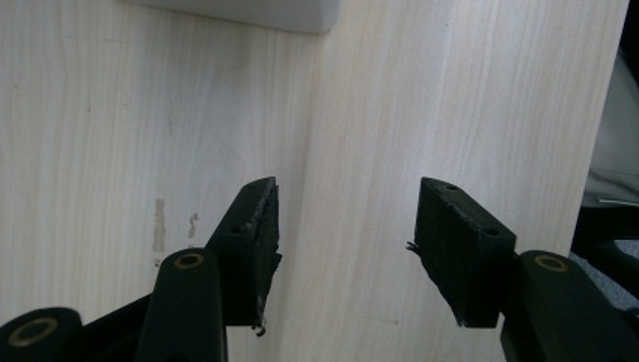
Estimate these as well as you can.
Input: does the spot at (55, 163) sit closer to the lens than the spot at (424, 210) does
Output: no
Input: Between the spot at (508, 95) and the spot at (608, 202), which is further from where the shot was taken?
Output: spot at (608, 202)
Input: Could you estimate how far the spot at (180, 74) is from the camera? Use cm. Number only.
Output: 22.0
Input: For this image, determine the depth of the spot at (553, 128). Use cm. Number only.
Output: 21.5
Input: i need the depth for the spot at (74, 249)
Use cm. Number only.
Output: 23.9
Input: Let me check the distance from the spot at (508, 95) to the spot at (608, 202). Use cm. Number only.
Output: 20.5
